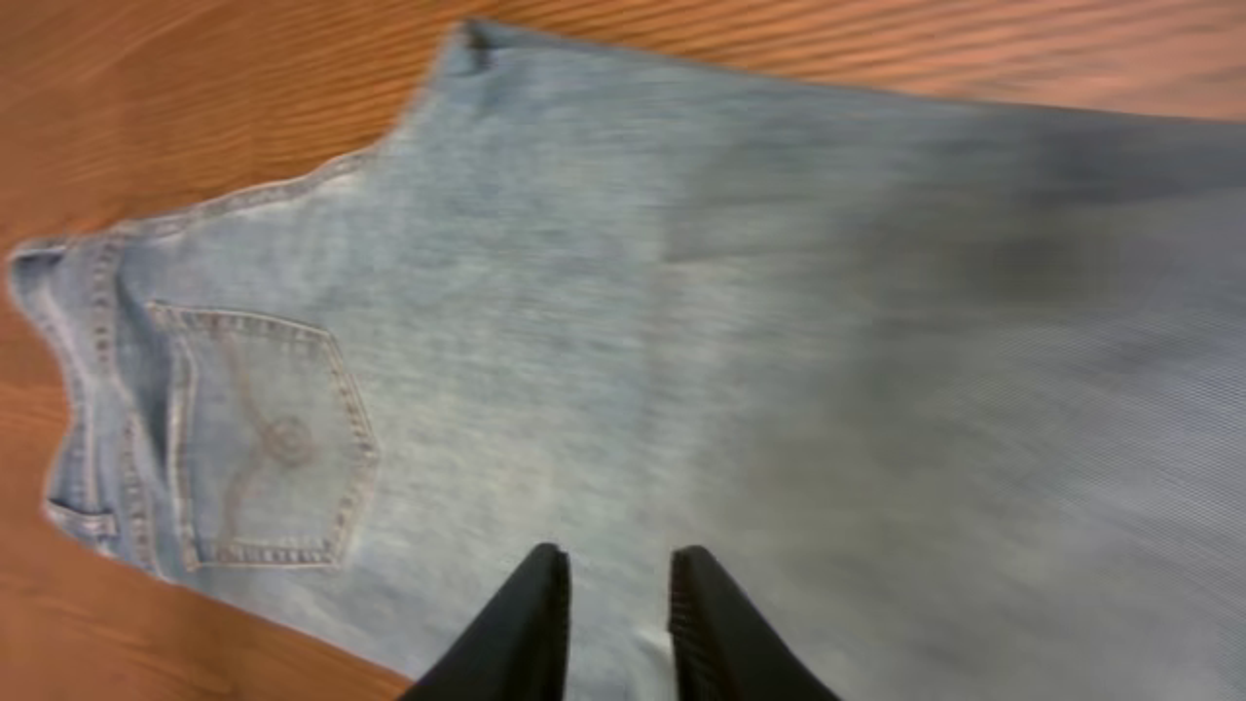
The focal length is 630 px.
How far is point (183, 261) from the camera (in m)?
0.355
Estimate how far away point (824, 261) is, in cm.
18.8
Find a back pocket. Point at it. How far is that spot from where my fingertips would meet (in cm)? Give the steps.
Where the fingertips would meet: at (615, 579), depth ~ 9.5 cm
Back pocket: at (269, 431), depth ~ 33.0 cm
Forward = object depth - fingertip depth = 33.0 - 9.5 = 23.5 cm
Right of the fingertips ~ -18.3 cm
Down from the fingertips ~ 0.9 cm
Total distance = sqrt(forward**2 + right**2 + down**2) = sqrt(23.5**2 + (-18.3)**2 + 0.9**2) = 29.8 cm
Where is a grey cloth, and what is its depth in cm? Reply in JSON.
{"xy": [806, 328], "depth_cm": 19.2}
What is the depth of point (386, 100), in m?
0.268
